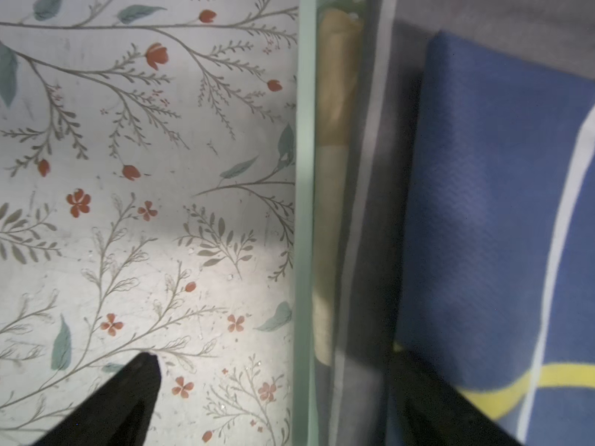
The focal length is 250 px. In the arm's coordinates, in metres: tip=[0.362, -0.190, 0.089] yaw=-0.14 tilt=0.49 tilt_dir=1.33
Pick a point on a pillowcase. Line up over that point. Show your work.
Pillowcase: at (494, 194)
Going straight down, the gripper lands at: (265, 303)
Gap right in the picture ≈ 0.067 m
Gap up in the picture ≈ 0.058 m
Picture right, in the arm's axes = (cos(yaw), sin(yaw)) = (cos(-0.14), sin(-0.14)) = (0.990, -0.140)
Picture up, in the arm's axes = (-sin(yaw), cos(yaw)) = (0.140, 0.990)
Move = gap right × picture right + gap up × picture up = 0.067 × (0.990, -0.140) + 0.058 × (0.140, 0.990) = (0.074, 0.048) m
Target = tip + move = (0.362, -0.190) + (0.074, 0.048) = (0.436, -0.142) m
Distance to move = √(0.074² + 0.048²) = 0.088 m
Lined up before moving (within 0.02 m)? 0.088 ≥ 0.02, so no
